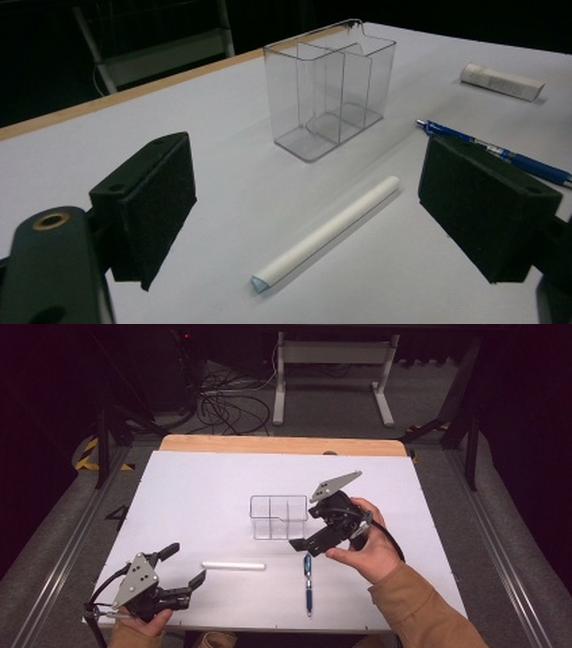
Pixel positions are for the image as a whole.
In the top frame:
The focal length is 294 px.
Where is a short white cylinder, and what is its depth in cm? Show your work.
Pixel: (502, 81)
Edges: (498, 92), (503, 71)
Apparent span = √((503 − 498)² + (92 − 71)²) = 22 px
Physical span ≈ 2.7 cm
Depth = focal length × physical span ÷ apparent span = 294 × 2.7 ÷ 22 = 36.1 cm
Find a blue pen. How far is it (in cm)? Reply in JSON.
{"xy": [535, 167], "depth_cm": 24.9}
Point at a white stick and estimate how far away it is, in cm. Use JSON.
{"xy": [327, 232], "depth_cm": 21.2}
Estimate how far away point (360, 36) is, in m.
0.32
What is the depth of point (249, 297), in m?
0.19
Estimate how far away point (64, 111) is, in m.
0.46
